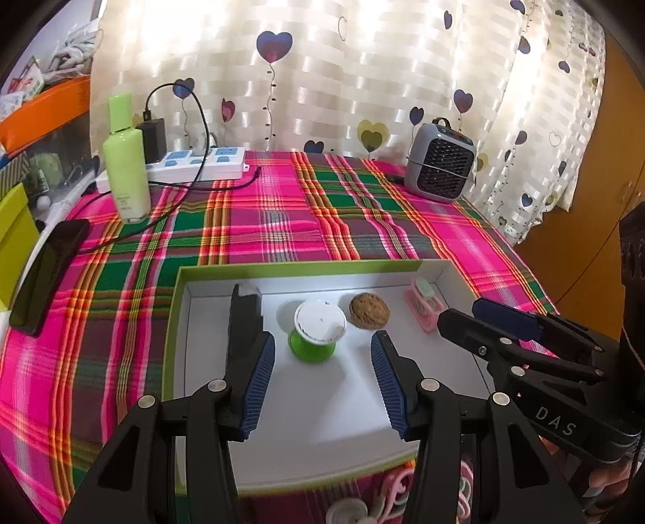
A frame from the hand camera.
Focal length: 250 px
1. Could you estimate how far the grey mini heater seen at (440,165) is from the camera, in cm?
Estimated at 34.4cm.
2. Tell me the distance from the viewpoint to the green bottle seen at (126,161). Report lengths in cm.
It's roughly 17.8cm from the lens.
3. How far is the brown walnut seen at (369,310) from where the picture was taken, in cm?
Roughly 17.7cm from the viewpoint.
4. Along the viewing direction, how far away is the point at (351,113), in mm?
Roughly 438mm.
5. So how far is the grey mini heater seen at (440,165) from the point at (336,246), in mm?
Roughly 244mm.
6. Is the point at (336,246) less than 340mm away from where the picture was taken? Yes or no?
Yes
